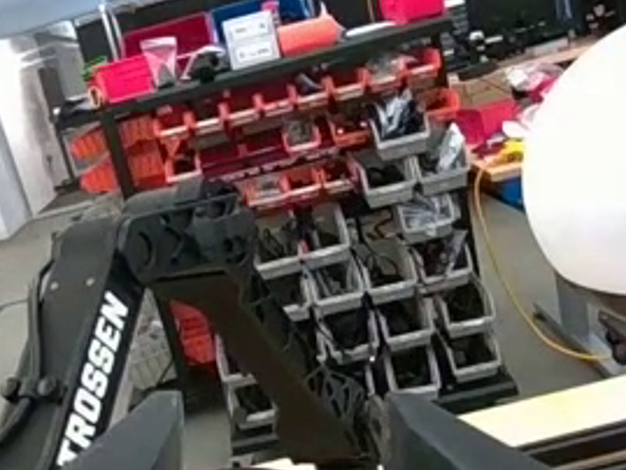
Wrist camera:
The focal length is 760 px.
Q1. Work out how far the surface at (x=450, y=347) is from the camera's viewpoint. (Unit: feet) No need to be exact.
A1. Approx. 8 feet.

Q2. Check which of the surface at (x=508, y=303) and the surface at (x=238, y=145) is farther from the camera.
A2. The surface at (x=508, y=303).

Q3. Any idea how far the surface at (x=115, y=194) is from the surface at (x=450, y=347), in feet? No need to be exact.
A3. Approx. 4 feet.

Q4. does the camera sit more than 6.9 feet from the surface at (x=545, y=308)
Answer yes or no.
A4. Yes.

Q5. How far away does the surface at (x=115, y=194) sit from the point where this was shot, in feet? No need to be exact.
A5. Approx. 9 feet.

